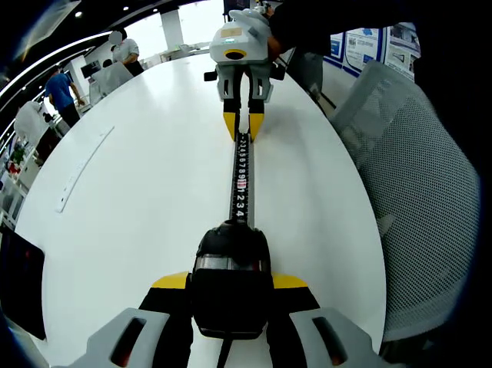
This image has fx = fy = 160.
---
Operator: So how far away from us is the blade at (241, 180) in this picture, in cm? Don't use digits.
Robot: Twenty-one centimetres
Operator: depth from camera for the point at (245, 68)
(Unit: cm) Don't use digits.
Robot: Twenty centimetres
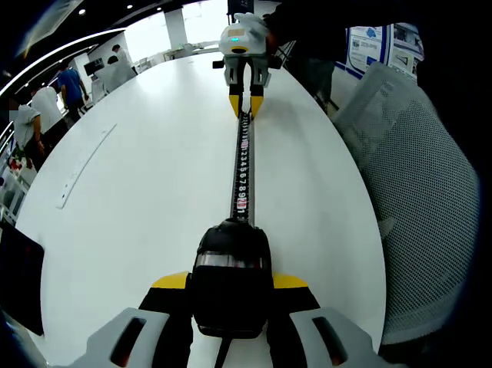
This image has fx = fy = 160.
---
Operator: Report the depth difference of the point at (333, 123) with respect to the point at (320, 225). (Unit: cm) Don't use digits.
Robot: Thirteen centimetres
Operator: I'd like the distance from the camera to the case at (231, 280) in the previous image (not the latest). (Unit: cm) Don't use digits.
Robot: Seven centimetres
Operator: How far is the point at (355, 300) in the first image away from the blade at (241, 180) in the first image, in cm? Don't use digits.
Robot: Twenty-one centimetres
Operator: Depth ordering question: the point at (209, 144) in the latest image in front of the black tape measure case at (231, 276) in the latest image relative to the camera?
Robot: No
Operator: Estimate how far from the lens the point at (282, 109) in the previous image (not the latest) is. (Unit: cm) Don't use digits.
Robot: Thirty-three centimetres
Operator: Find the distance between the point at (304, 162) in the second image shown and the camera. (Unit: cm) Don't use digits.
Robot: Twenty-three centimetres
